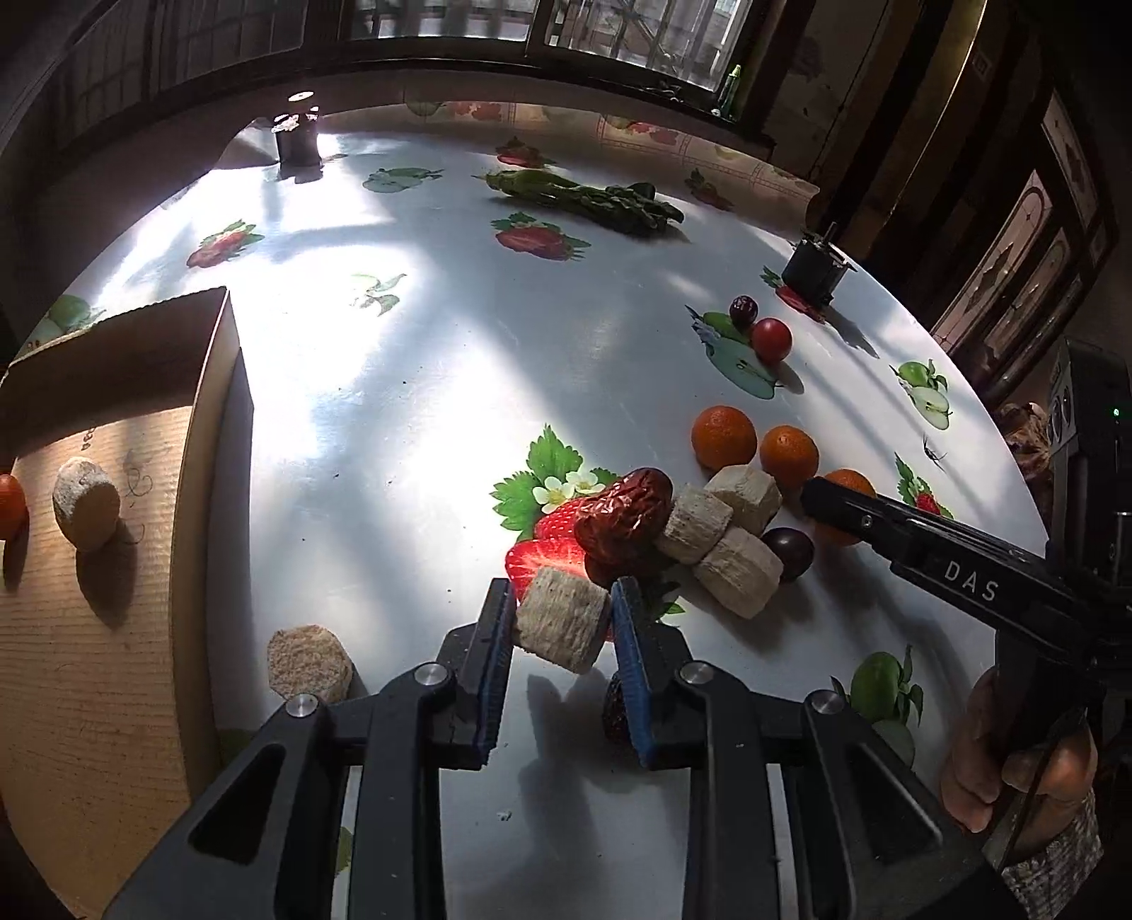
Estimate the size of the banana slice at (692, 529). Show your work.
Actual size ~ 2.7 cm
Edge pixels: (677, 560), (710, 494)
Size in the image = sqrt((710 - 677)**2 + (560 - 494)**2) = 74 px
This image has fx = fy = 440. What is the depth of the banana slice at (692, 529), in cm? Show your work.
Distance from the camera = focal length * actual size / size in the image = 440 * 2.7 / 74 = 16.1 cm
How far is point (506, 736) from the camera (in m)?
0.12
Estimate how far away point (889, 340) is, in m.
0.38
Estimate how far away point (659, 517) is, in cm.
15.2
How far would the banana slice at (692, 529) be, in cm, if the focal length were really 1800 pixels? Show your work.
Distance from the camera = focal length * actual size / size in the image = 1800 * 2.7 / 74 = 65.7 cm
